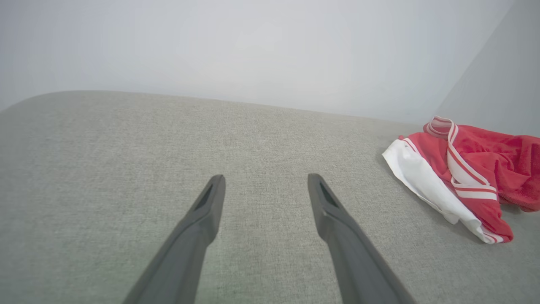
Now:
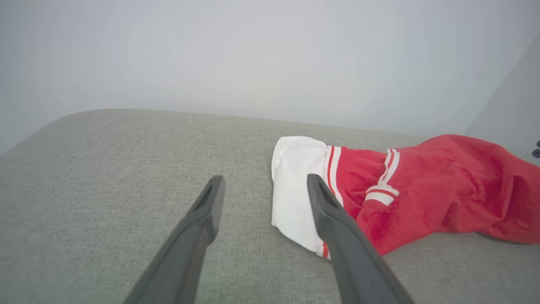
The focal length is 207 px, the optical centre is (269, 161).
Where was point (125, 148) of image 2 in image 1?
[106, 131]
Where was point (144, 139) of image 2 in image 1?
[125, 121]
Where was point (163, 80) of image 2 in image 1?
[137, 60]
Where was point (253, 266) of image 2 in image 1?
[252, 238]
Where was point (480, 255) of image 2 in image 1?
[445, 221]
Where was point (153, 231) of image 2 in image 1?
[149, 211]
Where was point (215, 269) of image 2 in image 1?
[216, 243]
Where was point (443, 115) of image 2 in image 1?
[410, 103]
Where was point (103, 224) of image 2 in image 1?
[93, 207]
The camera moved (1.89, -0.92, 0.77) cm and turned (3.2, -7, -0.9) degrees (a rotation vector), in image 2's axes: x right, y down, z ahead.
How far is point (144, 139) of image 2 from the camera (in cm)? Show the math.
In image 1: (125, 121)
Lens distortion: small
Corrected for the turn = (125, 121) rotated by (-3.2, 7, 0.9) degrees = (161, 133)
Shift in x = 161 - 144 = 17 px
Pixels from centre = 161 - 269 = -108 px
Depth = (focal length × move right - pixels from centre × move ahead) / shift = (207 × 1.89 - (-108) × 0.77) / 17 = (391.23 - (-83.16)) / 17 = 474.39 / 17 = 27.9 cm
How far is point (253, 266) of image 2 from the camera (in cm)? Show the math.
In image 1: (252, 238)
Lens distortion: small
Corrected for the turn = (252, 238) rotated by (-3.2, 7, 0.9) degrees = (276, 251)
Shift in x = 276 - 253 = 23 px
Pixels from centre = 276 - 269 = 7 px
Depth = (focal length × move right - pixels from centre × move ahead) / shift = (207 × 1.89 - 7 × 0.77) / 23 = (391.23 - 5.39) / 23 = 385.84 / 23 = 16.8 cm
